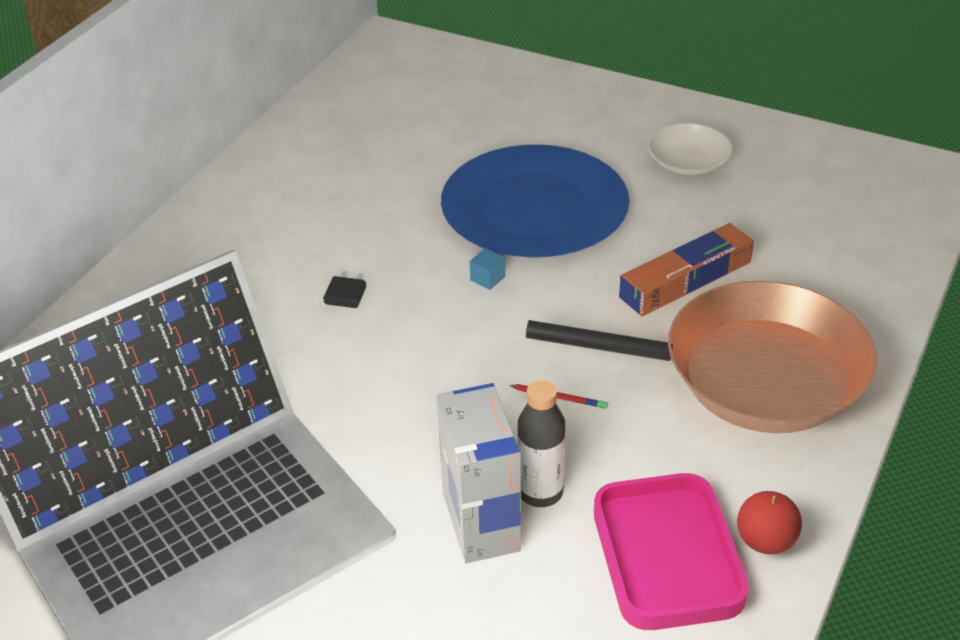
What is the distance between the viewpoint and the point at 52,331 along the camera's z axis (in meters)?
1.374

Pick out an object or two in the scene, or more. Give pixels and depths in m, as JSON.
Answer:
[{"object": "bowl", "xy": [689, 148], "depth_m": 1.928}, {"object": "bottle", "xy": [541, 446], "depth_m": 1.374}]

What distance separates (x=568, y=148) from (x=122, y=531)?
85.7 cm

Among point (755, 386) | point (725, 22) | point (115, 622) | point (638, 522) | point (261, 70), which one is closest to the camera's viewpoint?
point (115, 622)

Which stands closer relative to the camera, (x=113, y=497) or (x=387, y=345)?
(x=113, y=497)

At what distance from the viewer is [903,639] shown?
2.190m

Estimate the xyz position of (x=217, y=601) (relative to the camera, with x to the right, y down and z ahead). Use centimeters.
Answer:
(-26.4, 28.4, 134.1)

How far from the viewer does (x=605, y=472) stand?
4.834 ft

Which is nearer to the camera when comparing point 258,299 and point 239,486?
point 239,486

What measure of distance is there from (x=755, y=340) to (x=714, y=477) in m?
0.229

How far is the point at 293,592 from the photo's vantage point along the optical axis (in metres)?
1.349

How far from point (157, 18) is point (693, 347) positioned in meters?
0.811

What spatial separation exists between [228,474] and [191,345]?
0.148 metres

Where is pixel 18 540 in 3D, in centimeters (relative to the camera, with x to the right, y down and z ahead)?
(-48.3, 23.1, 139.4)

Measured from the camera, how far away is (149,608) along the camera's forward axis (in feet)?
4.385

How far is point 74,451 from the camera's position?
4.619ft

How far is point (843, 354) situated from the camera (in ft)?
5.219

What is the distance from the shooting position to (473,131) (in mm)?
1981
